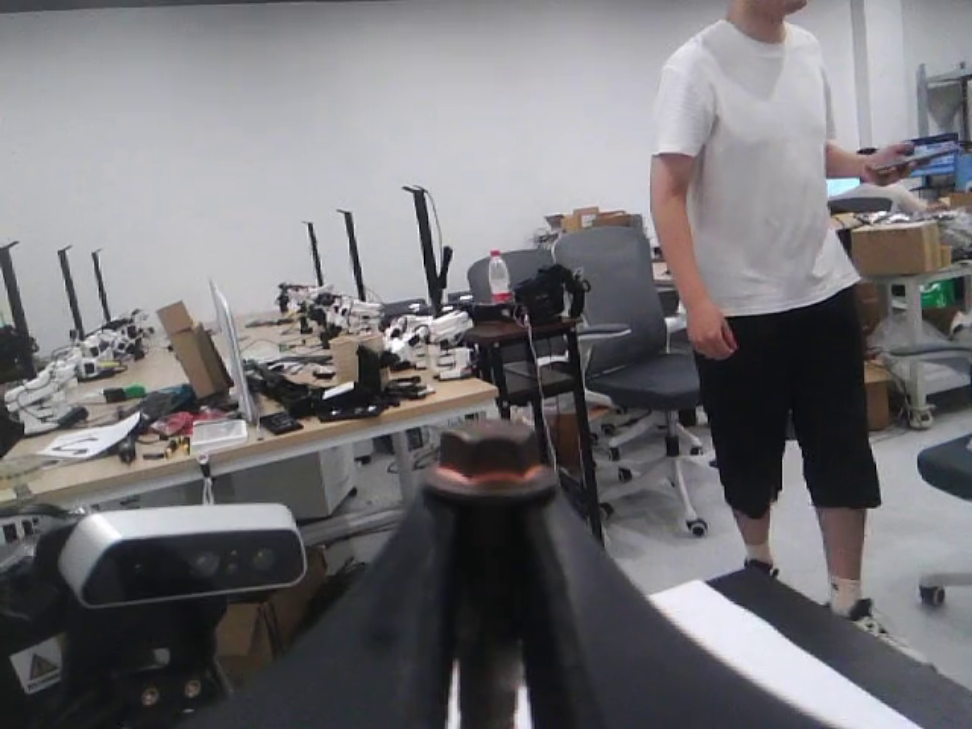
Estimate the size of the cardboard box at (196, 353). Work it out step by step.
Actual span ≈ 19.5 cm
Opposite edges: (185, 331), (216, 392)
Apparent span = √((216 - 185)² + (392 - 331)²) = 68 px
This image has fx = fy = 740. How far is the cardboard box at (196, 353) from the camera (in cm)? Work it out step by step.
Distance from the camera = focal length × actual span / apparent span = 740 × 19.5 / 68 = 212.2 cm
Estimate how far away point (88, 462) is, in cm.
176.7
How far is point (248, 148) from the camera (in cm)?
426.0
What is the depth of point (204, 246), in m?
4.230
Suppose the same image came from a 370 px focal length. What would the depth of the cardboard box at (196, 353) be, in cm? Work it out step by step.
Distance from the camera = focal length × actual span / apparent span = 370 × 19.5 / 68 = 106.1 cm
